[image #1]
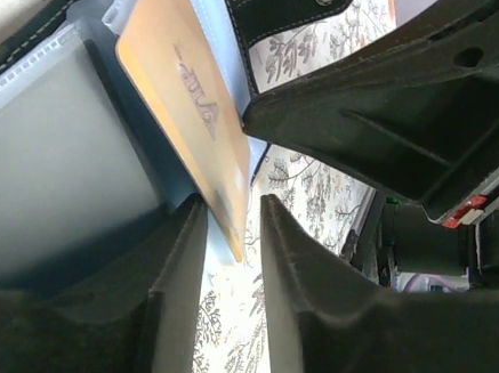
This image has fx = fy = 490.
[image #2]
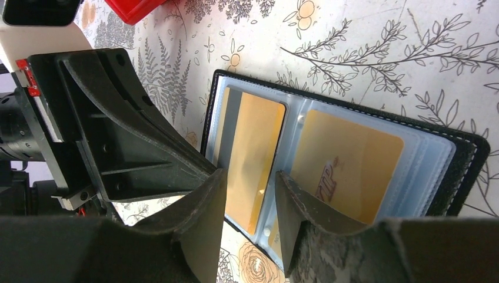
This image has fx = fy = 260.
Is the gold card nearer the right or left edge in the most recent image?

Right.

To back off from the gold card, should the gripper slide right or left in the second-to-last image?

Right.

